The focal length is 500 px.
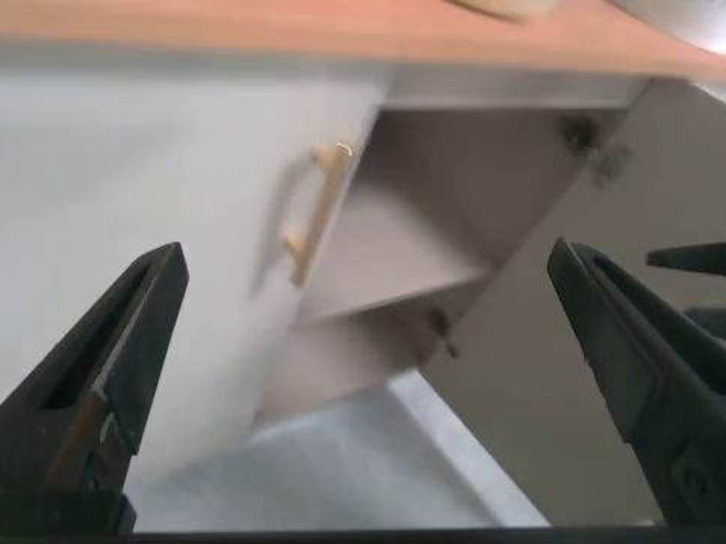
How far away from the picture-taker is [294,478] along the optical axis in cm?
85.6

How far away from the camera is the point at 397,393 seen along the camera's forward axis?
103.9 centimetres

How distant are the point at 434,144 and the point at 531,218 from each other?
0.23 m

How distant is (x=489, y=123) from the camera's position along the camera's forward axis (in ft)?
2.49

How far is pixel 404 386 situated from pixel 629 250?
1.842 ft

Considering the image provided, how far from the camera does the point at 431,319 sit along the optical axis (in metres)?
0.97

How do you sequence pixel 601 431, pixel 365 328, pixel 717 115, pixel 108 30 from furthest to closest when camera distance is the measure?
pixel 365 328 > pixel 601 431 > pixel 717 115 > pixel 108 30

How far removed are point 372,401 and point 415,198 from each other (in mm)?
424

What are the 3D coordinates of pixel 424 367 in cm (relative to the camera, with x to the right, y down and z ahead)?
(12.2, 19.4, 100.5)

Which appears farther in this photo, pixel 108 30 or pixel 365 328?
pixel 365 328

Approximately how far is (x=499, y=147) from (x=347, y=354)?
1.544 ft

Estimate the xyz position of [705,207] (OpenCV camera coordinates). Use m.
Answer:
(0.370, -0.069, 0.552)

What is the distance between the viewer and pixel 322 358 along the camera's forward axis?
0.93 meters

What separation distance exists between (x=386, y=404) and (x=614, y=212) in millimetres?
582

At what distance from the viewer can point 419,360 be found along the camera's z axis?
3.290 feet

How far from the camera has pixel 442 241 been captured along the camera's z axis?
0.81 m

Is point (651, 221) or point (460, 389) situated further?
point (460, 389)

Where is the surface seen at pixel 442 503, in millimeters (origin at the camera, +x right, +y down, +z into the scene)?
(151, 447, 949)

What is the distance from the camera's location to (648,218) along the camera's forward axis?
1.969 feet

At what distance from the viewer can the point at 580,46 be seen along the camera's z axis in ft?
1.31

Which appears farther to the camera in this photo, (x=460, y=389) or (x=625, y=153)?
(x=460, y=389)

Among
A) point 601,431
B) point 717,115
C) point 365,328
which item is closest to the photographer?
point 717,115

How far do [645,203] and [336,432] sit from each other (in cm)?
64.4
